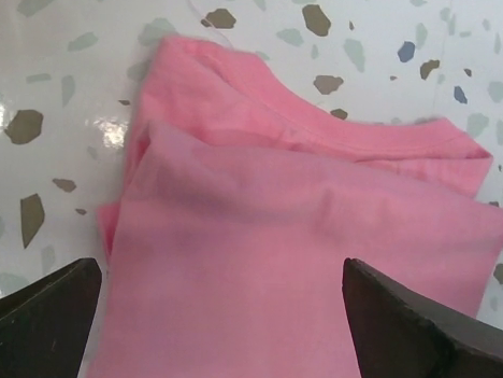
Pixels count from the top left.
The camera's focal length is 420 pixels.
Prompt: Guess how far the pink cloth located at <253, 190> is from the lens. No need to be exact.
Response: 20 cm

Prompt: Horizontal alignment with the pink cloth located at <253, 190> requires moving which way, left or right?
Response: right

